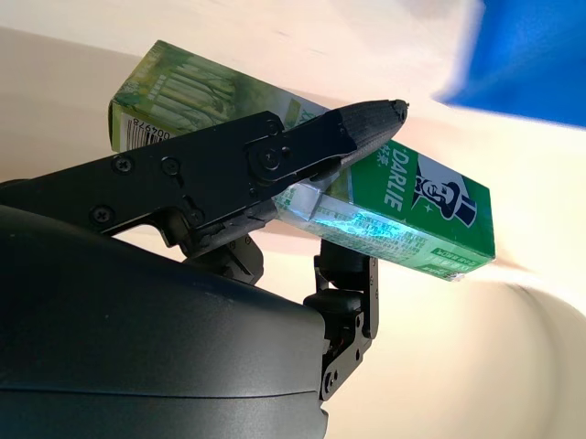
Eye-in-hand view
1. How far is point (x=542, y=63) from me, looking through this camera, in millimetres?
Around 194 mm
